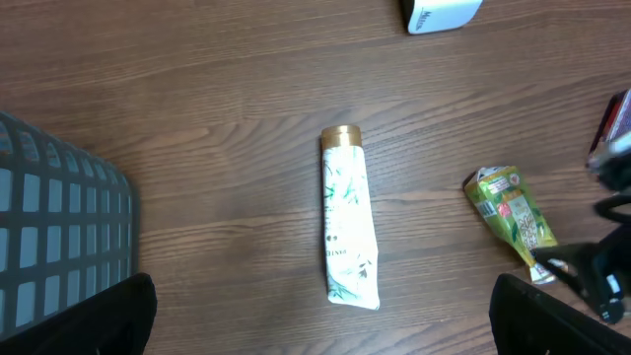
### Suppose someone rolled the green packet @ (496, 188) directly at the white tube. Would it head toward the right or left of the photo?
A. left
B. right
A

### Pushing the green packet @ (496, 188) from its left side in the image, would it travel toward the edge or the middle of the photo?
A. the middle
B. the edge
B

